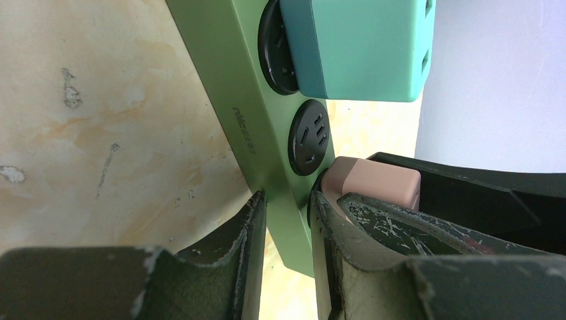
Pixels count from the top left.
Query: Is the gripper lined up with the green power strip near x=266, y=134 to within 0.02 m?
Result: No
Query: Can you confirm the pink plug near x=380, y=183 lies to the right of the end effector?
Result: Yes
